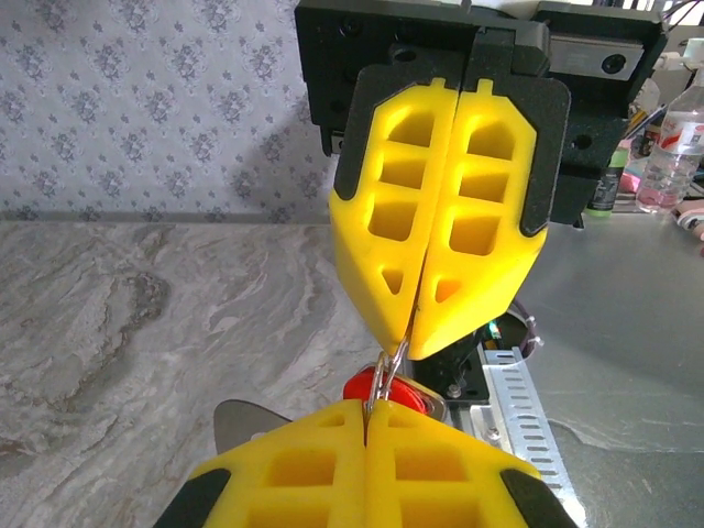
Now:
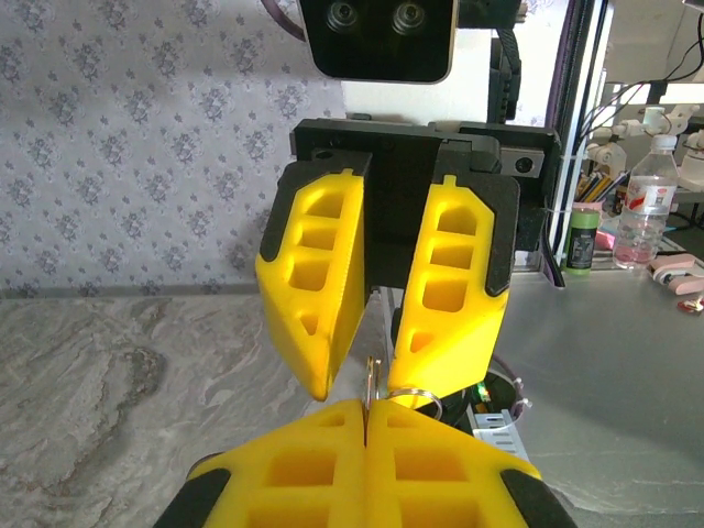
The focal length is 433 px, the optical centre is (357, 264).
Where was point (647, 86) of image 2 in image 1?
[701, 4]
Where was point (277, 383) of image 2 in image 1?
[283, 312]
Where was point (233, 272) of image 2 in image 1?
[238, 200]
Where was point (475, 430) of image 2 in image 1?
[485, 366]
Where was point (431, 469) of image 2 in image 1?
on the gripper
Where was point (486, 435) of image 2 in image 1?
[495, 371]
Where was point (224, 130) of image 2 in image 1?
[229, 42]
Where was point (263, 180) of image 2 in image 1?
[271, 102]
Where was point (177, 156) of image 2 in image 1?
[178, 71]
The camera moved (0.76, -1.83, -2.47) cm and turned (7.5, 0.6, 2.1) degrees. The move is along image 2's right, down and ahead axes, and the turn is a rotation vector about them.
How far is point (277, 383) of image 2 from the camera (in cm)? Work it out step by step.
Same point in image 1: (283, 312)
Lens distortion: small
With the camera's turn undone = (283, 312) rotated by (-7.5, -0.6, -2.1) degrees = (279, 374)
Shift in y = 374 - 383 = -9 px, too small to triangulate
Depth by eye ≈ 53.0 cm
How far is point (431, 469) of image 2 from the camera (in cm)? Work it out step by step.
Same point in image 1: it moves with the camera, so can't triangulate
Depth by eye ≈ 7.3 cm
